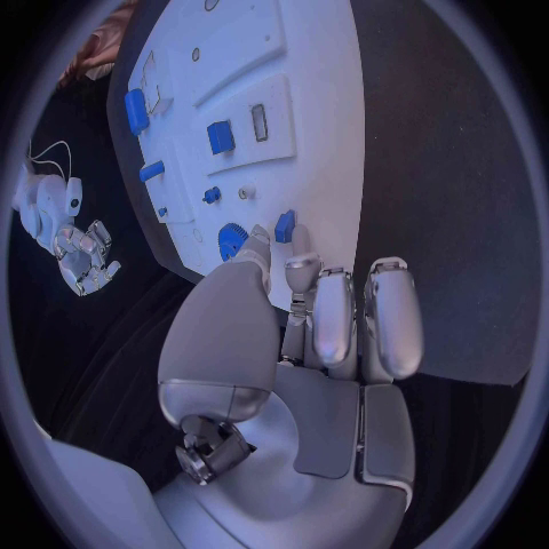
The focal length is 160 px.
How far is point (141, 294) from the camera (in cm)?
77.5
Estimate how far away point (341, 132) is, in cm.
9.0
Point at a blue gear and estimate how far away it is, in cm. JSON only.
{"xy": [233, 239], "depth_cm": 18.5}
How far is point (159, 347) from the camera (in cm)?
54.0
